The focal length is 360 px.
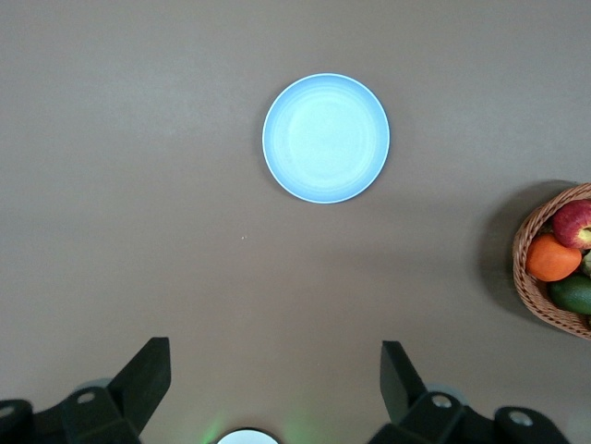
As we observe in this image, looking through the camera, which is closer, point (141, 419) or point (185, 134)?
point (141, 419)

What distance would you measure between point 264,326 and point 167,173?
0.318 meters

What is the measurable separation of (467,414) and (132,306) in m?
0.657

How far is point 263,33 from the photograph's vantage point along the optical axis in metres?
0.547

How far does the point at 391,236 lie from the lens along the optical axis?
2.023 ft

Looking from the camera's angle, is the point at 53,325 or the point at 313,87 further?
the point at 53,325

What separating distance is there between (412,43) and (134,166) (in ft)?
1.597

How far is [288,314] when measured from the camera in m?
0.650

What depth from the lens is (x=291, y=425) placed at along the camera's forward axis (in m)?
0.701

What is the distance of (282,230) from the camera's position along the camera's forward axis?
0.616m

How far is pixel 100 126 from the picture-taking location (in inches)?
22.79

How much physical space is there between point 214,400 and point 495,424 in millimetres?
691

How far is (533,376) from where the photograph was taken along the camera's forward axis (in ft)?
2.205

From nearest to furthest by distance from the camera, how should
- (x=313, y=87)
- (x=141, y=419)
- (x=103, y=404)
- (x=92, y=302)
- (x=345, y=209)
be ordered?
(x=103, y=404)
(x=141, y=419)
(x=313, y=87)
(x=345, y=209)
(x=92, y=302)

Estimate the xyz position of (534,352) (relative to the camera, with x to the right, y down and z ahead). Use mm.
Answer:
(441, 237, 663)

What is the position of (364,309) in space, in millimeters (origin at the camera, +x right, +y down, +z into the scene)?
(119, 150, 646)

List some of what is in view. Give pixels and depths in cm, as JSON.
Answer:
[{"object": "apple", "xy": [574, 224], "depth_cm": 51.2}, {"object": "blue plate", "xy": [327, 138], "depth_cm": 57.6}, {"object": "basket", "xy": [536, 277], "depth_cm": 60.1}]

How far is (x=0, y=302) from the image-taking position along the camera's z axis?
25.52 inches
